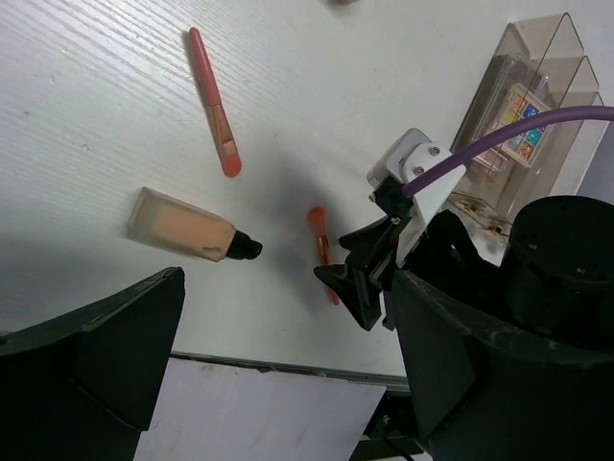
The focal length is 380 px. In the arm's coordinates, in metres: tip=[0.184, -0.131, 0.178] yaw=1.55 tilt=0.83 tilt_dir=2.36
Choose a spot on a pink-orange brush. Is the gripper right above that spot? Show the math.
Pink-orange brush: at (218, 120)
Where the gripper would land: (170, 207)
Error right in the image ≈ 0.047 m
Error up in the image ≈ 0.054 m
Image right, in the arm's axes = (cos(yaw), sin(yaw)) = (cos(1.55), sin(1.55)) = (0.021, 1.000)
Image up, in the arm's axes = (-sin(yaw), cos(yaw)) = (-1.000, 0.021)
Move = error right * image right + error up * image up = 0.047 * (0.021, 1.000) + 0.054 * (-1.000, 0.021) = (-0.053, 0.048) m
New position = tip + move = (0.184, -0.131) + (-0.053, 0.048) = (0.131, -0.083) m
Distance to move = sqrt((-0.053)^2 + 0.048^2) = 0.072 m
Lined up (within 0.02 m)? 0.072 >= 0.02, so no
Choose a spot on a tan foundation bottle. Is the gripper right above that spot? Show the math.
Tan foundation bottle: at (163, 221)
Where the gripper would land: (170, 207)
Error right in the image ≈ -0.007 m
Error up in the image ≈ -0.009 m
Image right, in the arm's axes = (cos(yaw), sin(yaw)) = (cos(1.55), sin(1.55)) = (0.021, 1.000)
Image up, in the arm's axes = (-sin(yaw), cos(yaw)) = (-1.000, 0.021)
Move = error right * image right + error up * image up = -0.007 * (0.021, 1.000) + (-0.009) * (-1.000, 0.021) = (0.009, -0.007) m
New position = tip + move = (0.184, -0.131) + (0.009, -0.007) = (0.193, -0.138) m
Distance to move = sqrt(0.009^2 + (-0.007)^2) = 0.011 m
Lined up (within 0.02 m)? 0.011 < 0.02, so yes
